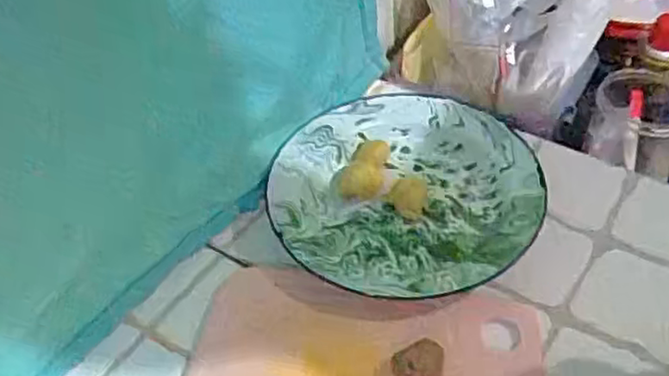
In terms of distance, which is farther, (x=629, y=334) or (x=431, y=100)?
(x=431, y=100)

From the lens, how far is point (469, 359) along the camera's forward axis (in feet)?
1.545

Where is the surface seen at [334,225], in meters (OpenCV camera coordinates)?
(0.000, 0.030, 0.559)

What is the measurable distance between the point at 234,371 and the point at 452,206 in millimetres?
219

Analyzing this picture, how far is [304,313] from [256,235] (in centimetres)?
9.6

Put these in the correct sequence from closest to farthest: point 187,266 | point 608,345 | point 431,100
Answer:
point 608,345 < point 187,266 < point 431,100

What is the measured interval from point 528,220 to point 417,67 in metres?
0.255

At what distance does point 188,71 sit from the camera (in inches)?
19.75

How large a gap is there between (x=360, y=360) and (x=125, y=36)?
27.3cm

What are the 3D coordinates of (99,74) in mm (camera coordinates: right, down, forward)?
(-164, -79, 483)

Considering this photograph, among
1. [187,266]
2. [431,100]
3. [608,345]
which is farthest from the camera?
[431,100]

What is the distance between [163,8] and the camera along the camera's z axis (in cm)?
46.9

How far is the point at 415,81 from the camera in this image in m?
0.711

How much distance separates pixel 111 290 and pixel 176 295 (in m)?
0.047

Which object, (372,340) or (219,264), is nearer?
(372,340)

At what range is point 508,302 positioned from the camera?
49.7 centimetres

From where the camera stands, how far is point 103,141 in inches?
19.81

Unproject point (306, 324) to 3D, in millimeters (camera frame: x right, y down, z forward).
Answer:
(-20, 96, 485)

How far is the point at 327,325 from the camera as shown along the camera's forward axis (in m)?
0.484

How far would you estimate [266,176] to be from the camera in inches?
22.53

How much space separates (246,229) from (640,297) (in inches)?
11.86

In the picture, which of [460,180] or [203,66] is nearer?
[203,66]

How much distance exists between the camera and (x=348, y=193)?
1.869 feet
